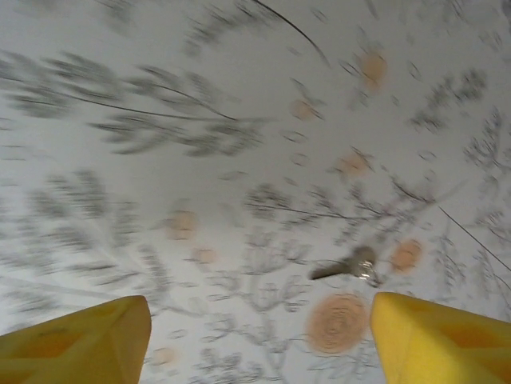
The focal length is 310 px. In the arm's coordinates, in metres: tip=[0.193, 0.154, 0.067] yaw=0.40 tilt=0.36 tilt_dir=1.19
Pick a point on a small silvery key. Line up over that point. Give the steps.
Small silvery key: pixel (351, 266)
Where the gripper would land: (228, 245)
Offset right in the image ≈ 0.068 m
Offset up in the image ≈ -0.020 m
Image right, in the arm's axes = (cos(yaw), sin(yaw)) = (cos(0.40), sin(0.40)) = (0.921, 0.389)
Image up, in the arm's axes = (-sin(yaw), cos(yaw)) = (-0.389, 0.921)
Move = offset right × image right + offset up × image up = 0.068 × (0.921, 0.389) + (-0.020) × (-0.389, 0.921) = (0.070, 0.008) m
Target = tip + move = (0.193, 0.154) + (0.070, 0.008) = (0.263, 0.162) m
Length of the move = √(0.070² + 0.008²) = 0.070 m
Lined up already (within 0.02 m)? 0.070 ≥ 0.02, so no
